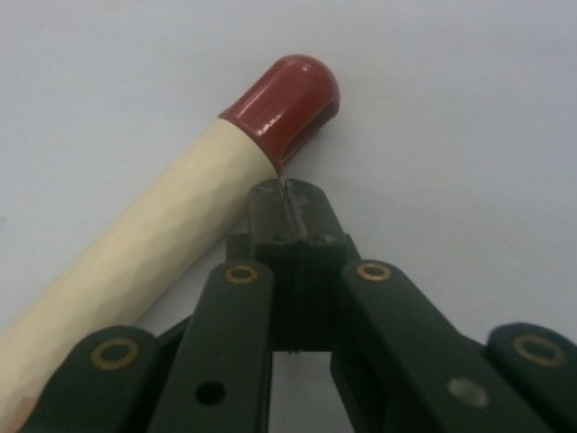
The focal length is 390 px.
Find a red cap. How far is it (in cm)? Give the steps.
Pixel: (283, 103)
Edges: (252, 139), (325, 66)
Span in pixels = √((325 − 252)² + (139 − 66)²) = 103 px
Actual span ≈ 3.0 cm
Distance from the camera = focal length × actual span ÷ span in pixels = 390 × 3.0 ÷ 103 = 11.4 cm
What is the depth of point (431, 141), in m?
0.119
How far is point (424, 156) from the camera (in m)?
0.117
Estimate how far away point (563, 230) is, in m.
0.107
